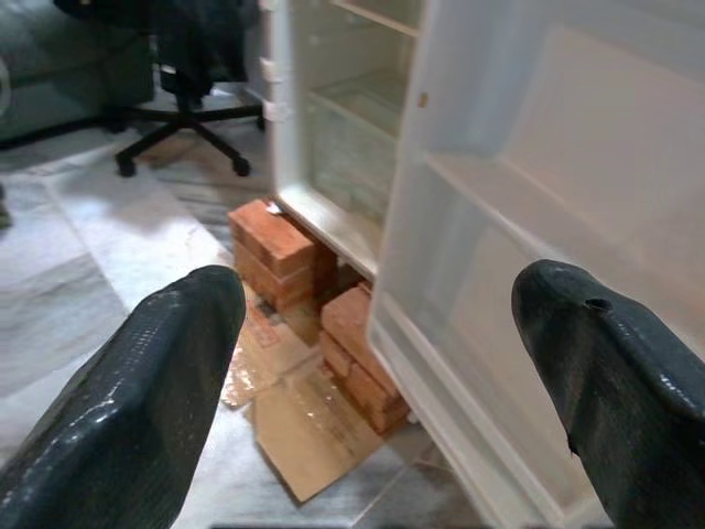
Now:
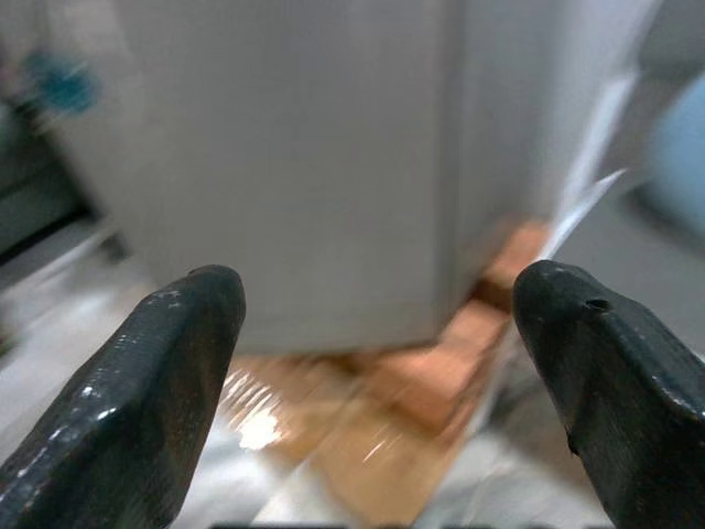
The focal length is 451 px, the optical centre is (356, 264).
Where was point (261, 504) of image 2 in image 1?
hidden
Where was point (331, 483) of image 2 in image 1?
[257, 439]
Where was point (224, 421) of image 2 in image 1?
hidden
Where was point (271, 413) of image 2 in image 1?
hidden
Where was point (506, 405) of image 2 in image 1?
hidden
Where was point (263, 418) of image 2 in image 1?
hidden
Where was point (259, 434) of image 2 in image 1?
hidden
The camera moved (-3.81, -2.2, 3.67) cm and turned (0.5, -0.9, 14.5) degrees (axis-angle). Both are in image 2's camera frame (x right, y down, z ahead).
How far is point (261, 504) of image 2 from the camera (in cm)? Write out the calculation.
In image 1: hidden, so can't triangulate
Depth ~ 79.5 cm
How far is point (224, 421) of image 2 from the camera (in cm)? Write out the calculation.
In image 1: hidden, so can't triangulate
Depth ~ 91.2 cm
